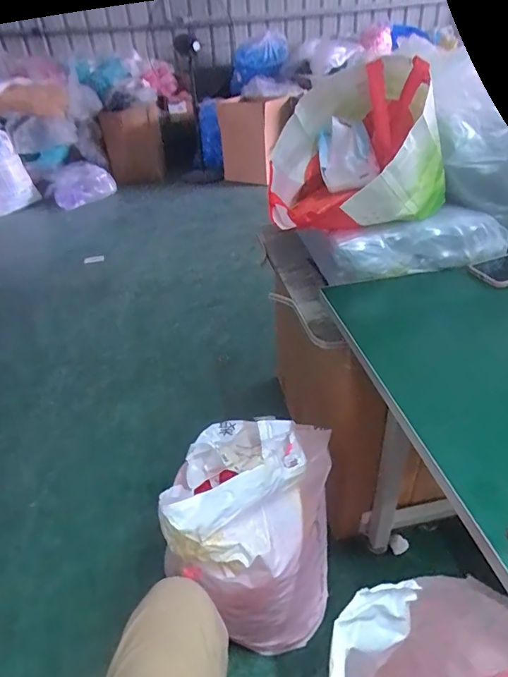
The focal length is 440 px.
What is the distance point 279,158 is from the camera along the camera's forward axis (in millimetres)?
845

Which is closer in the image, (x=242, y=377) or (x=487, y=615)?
(x=487, y=615)

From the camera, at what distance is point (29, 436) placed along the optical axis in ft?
5.76

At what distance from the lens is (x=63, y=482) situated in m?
1.53

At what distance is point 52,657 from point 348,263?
1150 mm

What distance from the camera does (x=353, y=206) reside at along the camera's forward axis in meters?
0.72

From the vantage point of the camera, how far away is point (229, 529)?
2.517ft

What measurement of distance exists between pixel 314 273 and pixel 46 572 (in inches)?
44.70

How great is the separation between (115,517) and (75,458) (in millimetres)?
349

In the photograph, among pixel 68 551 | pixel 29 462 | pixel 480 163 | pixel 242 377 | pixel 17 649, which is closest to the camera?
pixel 480 163

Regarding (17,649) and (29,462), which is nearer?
(17,649)

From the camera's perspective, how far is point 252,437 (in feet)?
3.35

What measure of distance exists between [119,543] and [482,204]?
128.1 cm

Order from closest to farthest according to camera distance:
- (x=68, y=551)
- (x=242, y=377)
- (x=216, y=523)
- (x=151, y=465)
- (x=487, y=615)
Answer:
1. (x=487, y=615)
2. (x=216, y=523)
3. (x=68, y=551)
4. (x=151, y=465)
5. (x=242, y=377)

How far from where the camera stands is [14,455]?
1714 millimetres

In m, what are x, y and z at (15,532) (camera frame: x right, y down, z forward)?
(-0.773, 0.631, 1.439)

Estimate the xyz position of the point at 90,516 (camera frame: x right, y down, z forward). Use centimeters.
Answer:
(-51.6, 56.3, 140.1)

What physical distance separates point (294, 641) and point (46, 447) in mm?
1152

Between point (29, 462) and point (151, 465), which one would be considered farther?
point (29, 462)

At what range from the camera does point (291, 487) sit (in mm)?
832

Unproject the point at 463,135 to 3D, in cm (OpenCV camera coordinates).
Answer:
(37.3, -36.1, 78.7)

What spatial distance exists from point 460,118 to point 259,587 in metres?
0.91

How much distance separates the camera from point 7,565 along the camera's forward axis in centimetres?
134.5
